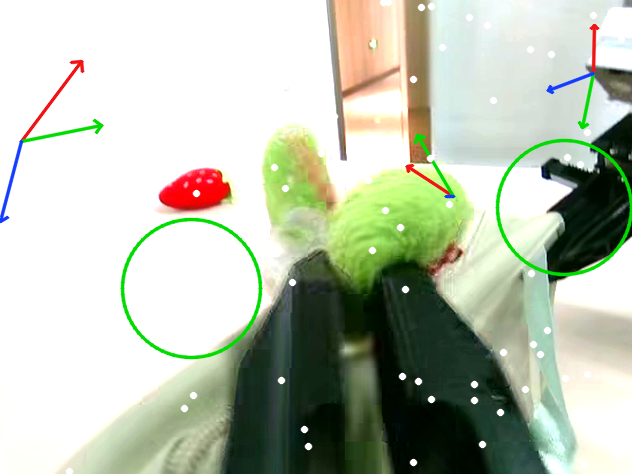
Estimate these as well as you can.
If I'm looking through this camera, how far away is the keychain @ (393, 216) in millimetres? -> 84
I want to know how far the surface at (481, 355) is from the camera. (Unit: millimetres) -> 64
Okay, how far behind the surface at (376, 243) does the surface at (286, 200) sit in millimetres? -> 42
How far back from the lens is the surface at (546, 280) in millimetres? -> 192
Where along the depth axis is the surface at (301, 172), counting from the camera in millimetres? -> 123
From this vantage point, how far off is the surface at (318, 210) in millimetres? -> 114
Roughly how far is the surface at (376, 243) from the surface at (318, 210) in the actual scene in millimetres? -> 36
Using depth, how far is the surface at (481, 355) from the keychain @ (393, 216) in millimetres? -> 30
